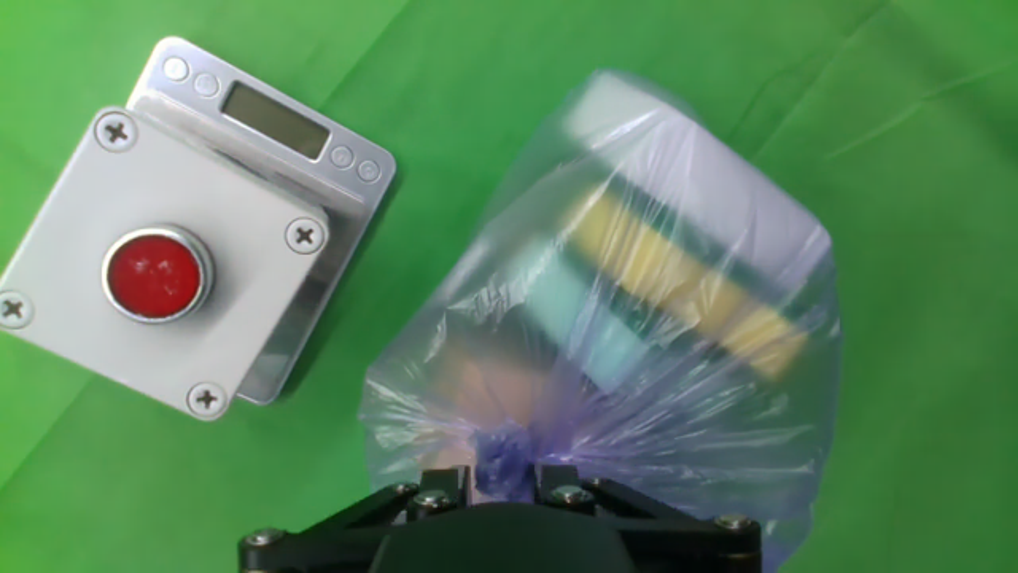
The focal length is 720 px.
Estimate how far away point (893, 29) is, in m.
0.38
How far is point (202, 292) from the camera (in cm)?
21.2
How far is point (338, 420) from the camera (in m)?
0.34
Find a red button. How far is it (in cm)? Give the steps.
Position in the image: (153, 271)
Endpoints: (154, 234), (154, 319)
Apparent size = 319 − 234 = 85 px
Physical size ≈ 2.4 cm
Depth = focal length × physical size ÷ apparent size = 720 × 2.4 ÷ 85 = 20.3 cm
